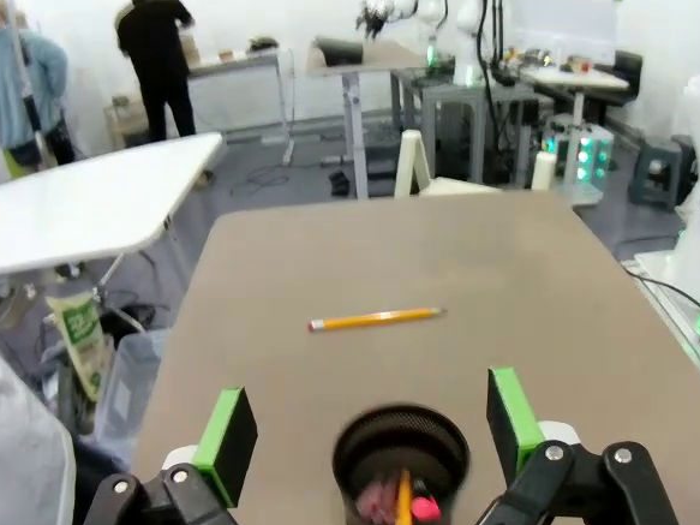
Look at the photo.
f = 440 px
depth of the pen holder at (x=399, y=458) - 28.6 centimetres.
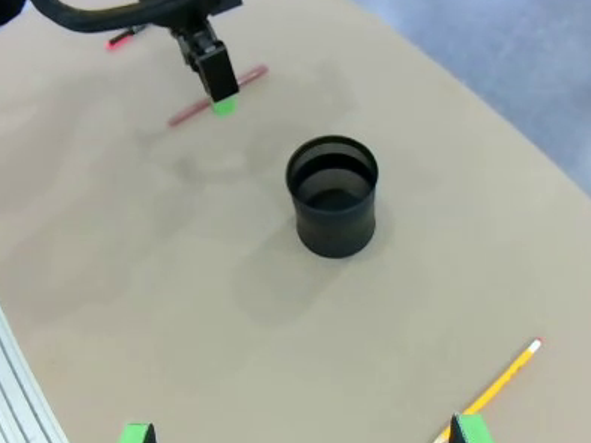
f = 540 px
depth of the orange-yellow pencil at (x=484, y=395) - 46.4 centimetres.
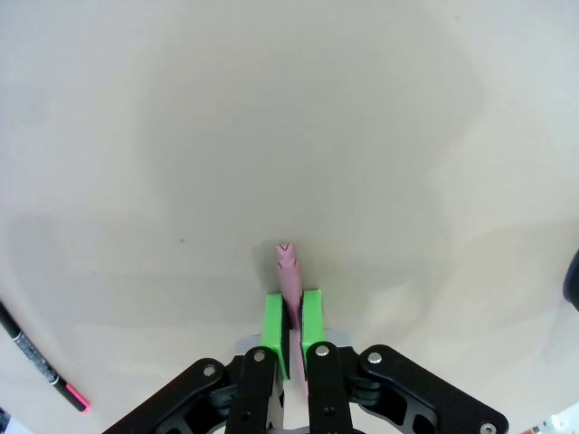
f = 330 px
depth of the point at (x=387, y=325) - 17.1 centimetres.
